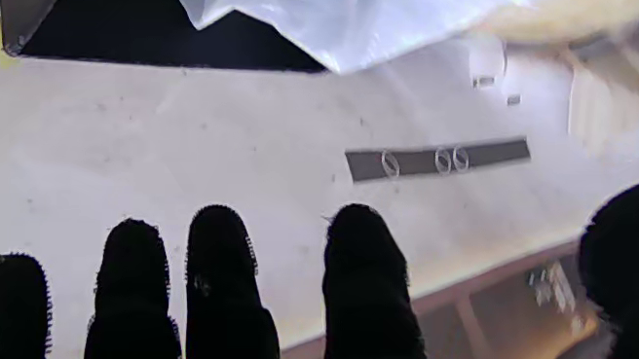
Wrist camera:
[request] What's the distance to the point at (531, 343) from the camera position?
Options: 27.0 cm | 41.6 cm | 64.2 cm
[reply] 64.2 cm
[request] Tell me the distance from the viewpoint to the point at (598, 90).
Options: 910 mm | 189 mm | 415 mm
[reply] 910 mm
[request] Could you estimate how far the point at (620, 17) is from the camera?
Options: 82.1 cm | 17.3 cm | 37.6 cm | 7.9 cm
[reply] 82.1 cm
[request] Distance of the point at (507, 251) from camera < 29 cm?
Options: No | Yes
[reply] No
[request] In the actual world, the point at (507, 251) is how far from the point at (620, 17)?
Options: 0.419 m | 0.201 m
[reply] 0.419 m
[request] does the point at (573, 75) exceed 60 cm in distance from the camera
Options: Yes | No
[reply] Yes
